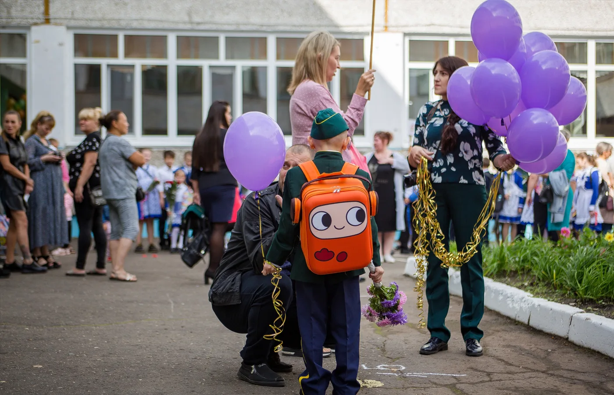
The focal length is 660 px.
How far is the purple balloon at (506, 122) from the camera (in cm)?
430.9
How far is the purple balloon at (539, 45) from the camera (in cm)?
426.2
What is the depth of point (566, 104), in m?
4.168
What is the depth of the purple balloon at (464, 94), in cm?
417.6
